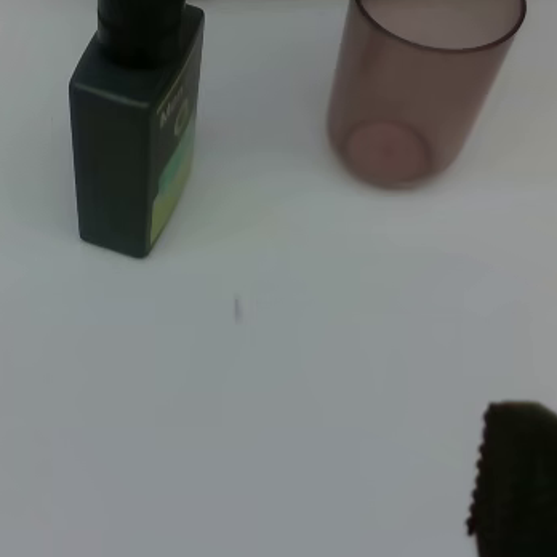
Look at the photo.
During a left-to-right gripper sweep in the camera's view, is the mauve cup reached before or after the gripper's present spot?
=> After
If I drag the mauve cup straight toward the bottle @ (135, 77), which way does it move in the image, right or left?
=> Left
